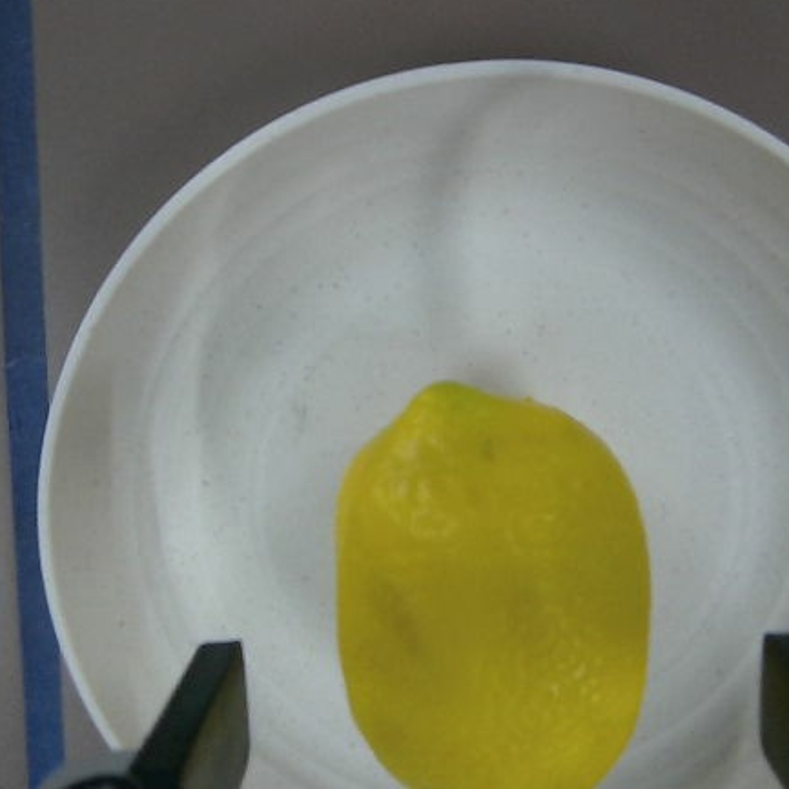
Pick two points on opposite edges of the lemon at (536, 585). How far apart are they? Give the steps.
Actual span ≈ 5.6 cm
Endpoints: (338, 585), (647, 585)
Span in pixels = 647 - 338 = 309 px
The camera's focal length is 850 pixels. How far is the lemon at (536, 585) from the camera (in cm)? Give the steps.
Distance = focal length · actual span / span in pixels = 850 · 5.6 / 309 = 15.4 cm
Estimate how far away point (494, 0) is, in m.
0.19
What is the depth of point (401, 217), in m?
0.19
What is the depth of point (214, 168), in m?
0.17
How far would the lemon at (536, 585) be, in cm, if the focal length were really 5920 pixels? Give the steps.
Distance = focal length · actual span / span in pixels = 5920 · 5.6 / 309 = 107.3 cm
